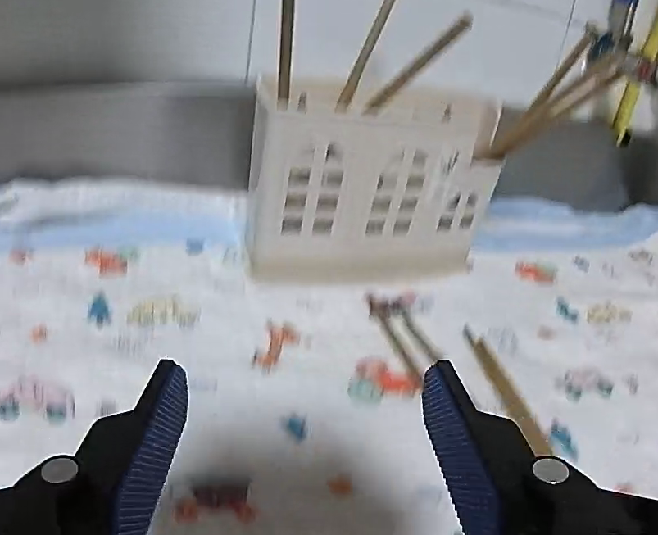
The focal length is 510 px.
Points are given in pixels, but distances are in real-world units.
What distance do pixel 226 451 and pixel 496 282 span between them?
278 millimetres

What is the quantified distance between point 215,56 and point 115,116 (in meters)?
0.10

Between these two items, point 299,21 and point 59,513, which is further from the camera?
point 299,21

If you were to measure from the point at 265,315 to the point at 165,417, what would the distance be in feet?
0.82

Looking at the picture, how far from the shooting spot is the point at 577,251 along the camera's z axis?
492 mm

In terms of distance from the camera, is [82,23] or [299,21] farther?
[299,21]

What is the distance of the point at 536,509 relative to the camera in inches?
2.80

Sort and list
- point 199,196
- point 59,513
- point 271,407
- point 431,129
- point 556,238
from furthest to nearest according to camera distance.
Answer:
point 556,238 > point 199,196 > point 431,129 > point 271,407 > point 59,513

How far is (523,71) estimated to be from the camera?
0.47m

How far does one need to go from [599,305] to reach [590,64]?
0.891ft

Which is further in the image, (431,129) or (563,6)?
(563,6)

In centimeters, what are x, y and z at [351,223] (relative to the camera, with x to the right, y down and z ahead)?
(1.6, -3.1, 35.9)

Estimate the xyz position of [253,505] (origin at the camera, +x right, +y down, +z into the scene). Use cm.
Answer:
(-3.7, 12.2, 23.6)

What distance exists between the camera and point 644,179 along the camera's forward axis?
0.59 meters

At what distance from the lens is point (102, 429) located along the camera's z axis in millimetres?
86

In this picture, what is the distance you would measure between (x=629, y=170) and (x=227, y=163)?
50.6 centimetres

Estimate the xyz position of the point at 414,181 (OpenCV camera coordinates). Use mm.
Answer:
(60, -60, 349)

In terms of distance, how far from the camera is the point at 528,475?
76 mm

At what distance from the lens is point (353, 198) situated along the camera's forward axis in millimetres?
345

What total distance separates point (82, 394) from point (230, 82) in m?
0.28

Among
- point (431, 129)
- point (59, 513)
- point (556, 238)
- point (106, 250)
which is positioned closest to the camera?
point (59, 513)

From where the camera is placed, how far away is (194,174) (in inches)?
16.75

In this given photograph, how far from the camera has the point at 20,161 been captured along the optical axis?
1.218 feet
